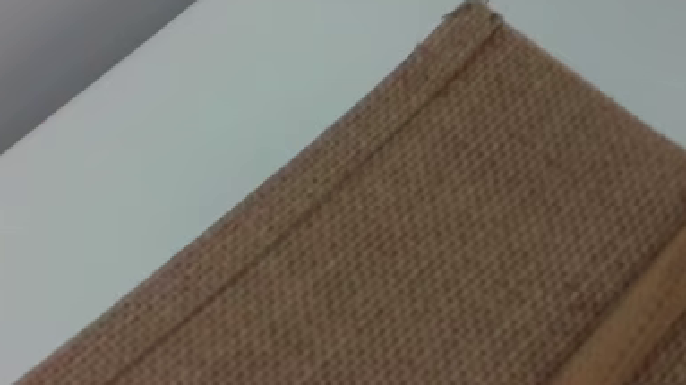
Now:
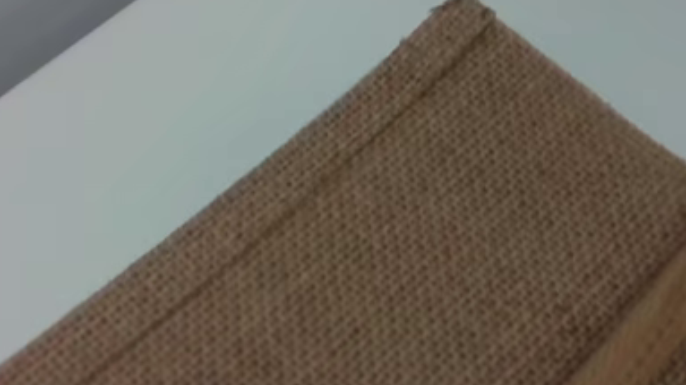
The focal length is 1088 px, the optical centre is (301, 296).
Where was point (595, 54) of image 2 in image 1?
[601, 54]
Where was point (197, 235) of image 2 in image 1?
[233, 229]
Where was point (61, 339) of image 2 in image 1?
[113, 325]
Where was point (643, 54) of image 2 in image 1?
[647, 53]
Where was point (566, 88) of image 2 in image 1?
[571, 85]
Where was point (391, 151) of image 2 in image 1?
[409, 147]
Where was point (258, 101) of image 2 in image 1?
[286, 108]
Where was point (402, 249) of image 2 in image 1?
[421, 236]
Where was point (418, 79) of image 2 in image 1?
[432, 81]
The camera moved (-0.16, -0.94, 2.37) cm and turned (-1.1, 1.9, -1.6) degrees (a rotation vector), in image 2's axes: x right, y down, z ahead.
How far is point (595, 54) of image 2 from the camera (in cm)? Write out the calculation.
In image 1: (601, 54)
Lens distortion: small
With the camera's turn undone = (601, 54) rotated by (1.1, -1.9, 1.6) degrees = (571, 42)
Parallax in x = 571 - 595 = -24 px
Pixels from centre = 571 - 301 = 270 px
Depth = (focal length * move right - pixels from centre * move ahead) / parallax = (1088 * (-0.16) - 270 * 2.37) / (-24) = (-174.08 - 639.9) / (-24) = -813.98 / (-24) = 33.9 cm
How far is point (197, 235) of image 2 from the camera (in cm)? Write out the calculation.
In image 1: (233, 229)
Lens distortion: small
With the camera's turn undone = (233, 229) rotated by (1.1, -1.9, 1.6) degrees = (199, 205)
Parallax in y = 205 - 235 = -30 px
Pixels from centre = 205 - 296 = -91 px
Depth = (focal length * move down - pixels from centre * move ahead) / parallax = (1088 * (-0.94) - (-91) * 2.37) / (-30) = (-1022.72 - (-215.67)) / (-30) = -807.05 / (-30) = 26.9 cm
